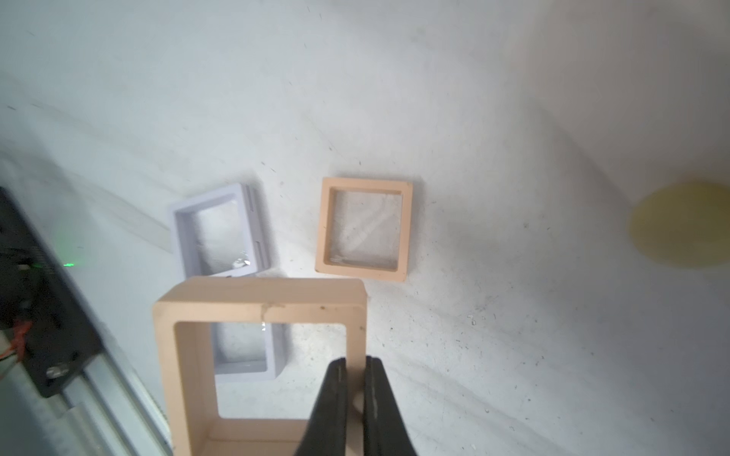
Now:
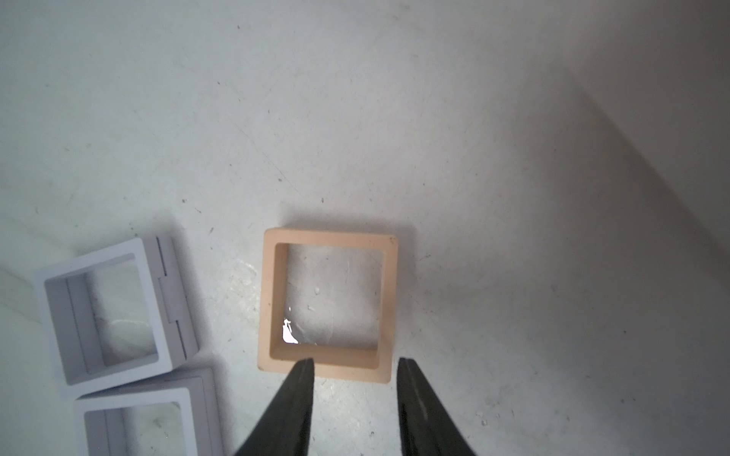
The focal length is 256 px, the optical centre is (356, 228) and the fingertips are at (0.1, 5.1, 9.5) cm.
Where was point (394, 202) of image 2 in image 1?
[410, 164]
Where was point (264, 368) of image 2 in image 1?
[320, 270]
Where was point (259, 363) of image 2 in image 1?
[316, 267]
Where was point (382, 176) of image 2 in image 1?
[402, 146]
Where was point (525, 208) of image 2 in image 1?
[504, 168]
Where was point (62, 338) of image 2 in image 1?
[182, 251]
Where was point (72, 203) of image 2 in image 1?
[186, 164]
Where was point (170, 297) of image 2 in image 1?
[254, 225]
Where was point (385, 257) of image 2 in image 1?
[403, 198]
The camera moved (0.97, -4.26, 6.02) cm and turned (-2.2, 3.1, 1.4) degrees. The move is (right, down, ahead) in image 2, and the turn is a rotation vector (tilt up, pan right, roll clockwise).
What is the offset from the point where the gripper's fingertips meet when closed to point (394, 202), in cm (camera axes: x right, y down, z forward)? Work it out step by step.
Same point in image 1: (410, 164)
Lens distortion: small, but non-square pixels can throw off triangulation
Estimated depth ≈ 14.3 cm
Right of the camera = (x - centre x) * depth / focal length = (394 - 356) * 14.3 / 256 = 2.1 cm
Down from the camera = (y - centre y) * depth / focal length = (202 - 228) * 14.3 / 256 = -1.5 cm
Offset = (right, down, depth) - fingertips = (2.1, -1.5, 14.3) - (0.1, 5.1, 9.5) = (2.0, -6.6, 4.8) cm
Between the fingers? no
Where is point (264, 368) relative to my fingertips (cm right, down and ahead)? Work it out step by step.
Same point in image 1: (320, 270)
Lens distortion: small
Without the rotation = (320, 270) rotated by (2.2, -3.1, -1.4) degrees = (307, 261)
Shift in y = 261 - 368 = -107 px
Pixels from centre = 261 - 228 = 33 px
Depth = (focal length * move down - pixels from centre * move ahead) / shift = (256 * (-4.26) - 33 * 6.02) / (-107) = (-1090.56 - 198.66) / (-107) = -1289.22 / (-107) = 12.0 cm
Right of the camera ≈ -4.3 cm
Down from the camera ≈ 6.1 cm
Offset = (right, down, depth) - fingertips = (-4.3, 6.1, 12.0) - (0.1, 5.1, 9.5) = (-4.4, 1.0, 2.5) cm
Between the fingers? no
